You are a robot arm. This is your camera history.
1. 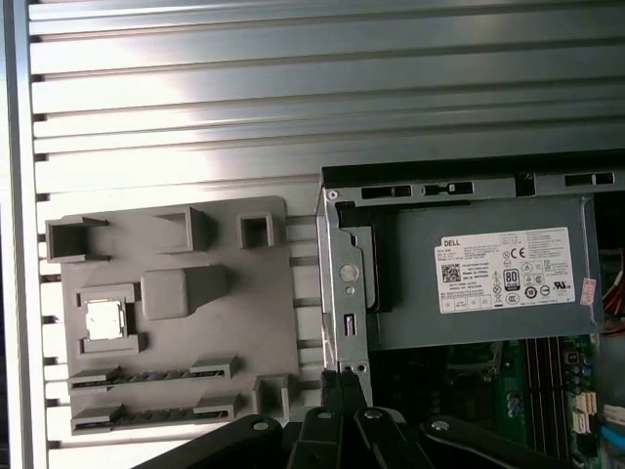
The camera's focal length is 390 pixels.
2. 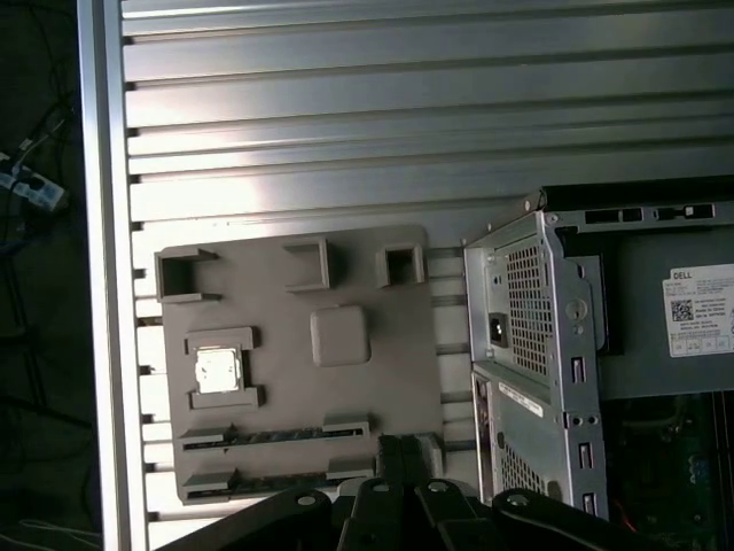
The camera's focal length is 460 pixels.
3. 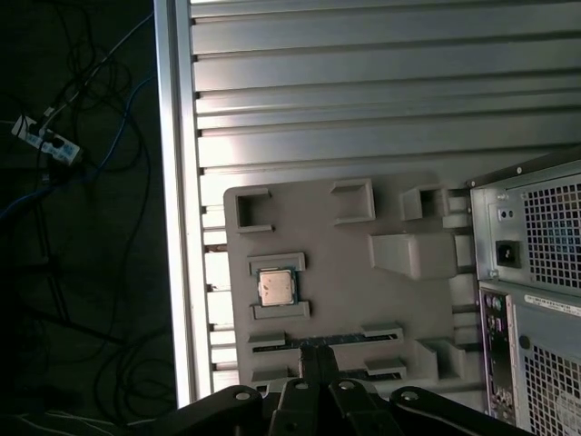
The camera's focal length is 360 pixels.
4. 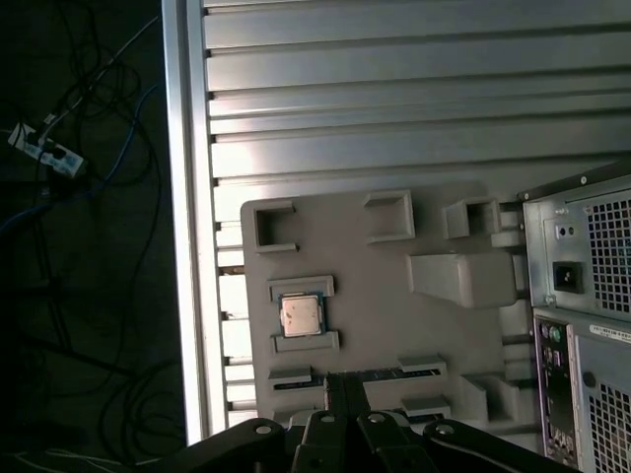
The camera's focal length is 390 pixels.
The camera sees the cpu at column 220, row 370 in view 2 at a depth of 0.35 meters.
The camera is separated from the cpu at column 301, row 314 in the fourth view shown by 0.33 meters.
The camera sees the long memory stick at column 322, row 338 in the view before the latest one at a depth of 0.35 meters.
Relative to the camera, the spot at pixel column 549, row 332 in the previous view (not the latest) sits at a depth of 0.26 meters.
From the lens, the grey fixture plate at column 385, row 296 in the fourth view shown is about 0.34 meters away.
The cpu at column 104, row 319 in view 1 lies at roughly 0.35 meters from the camera.
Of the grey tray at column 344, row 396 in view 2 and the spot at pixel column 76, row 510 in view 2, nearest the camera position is the grey tray at column 344, row 396 in view 2.
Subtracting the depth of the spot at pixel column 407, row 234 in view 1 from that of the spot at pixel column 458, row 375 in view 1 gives 0.13 meters.
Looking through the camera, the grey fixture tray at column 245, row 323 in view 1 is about 0.37 meters away.
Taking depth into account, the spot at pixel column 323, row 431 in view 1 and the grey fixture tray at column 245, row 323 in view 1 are 0.28 meters apart.
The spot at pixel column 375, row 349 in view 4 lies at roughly 0.34 meters from the camera.
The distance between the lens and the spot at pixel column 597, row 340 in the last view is 0.26 meters.
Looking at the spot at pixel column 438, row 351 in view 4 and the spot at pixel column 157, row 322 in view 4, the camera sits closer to the spot at pixel column 438, row 351 in view 4.
